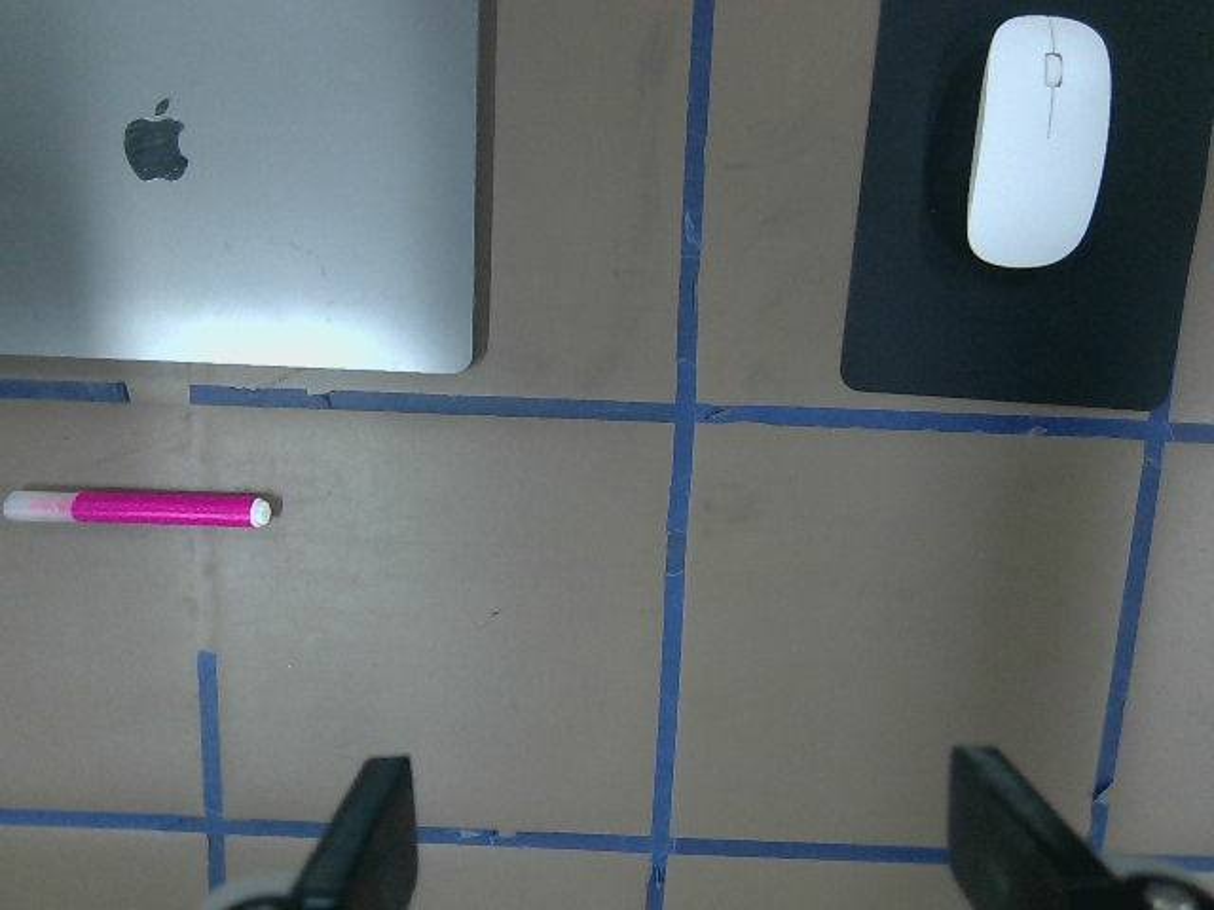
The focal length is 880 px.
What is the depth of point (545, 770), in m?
0.478
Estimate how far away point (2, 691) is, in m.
0.474
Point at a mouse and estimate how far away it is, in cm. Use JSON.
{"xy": [1038, 139], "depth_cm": 39.8}
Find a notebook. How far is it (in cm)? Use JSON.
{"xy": [249, 171], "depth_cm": 41.9}
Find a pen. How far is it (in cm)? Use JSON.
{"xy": [139, 509], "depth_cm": 44.4}
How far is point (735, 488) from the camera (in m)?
0.450
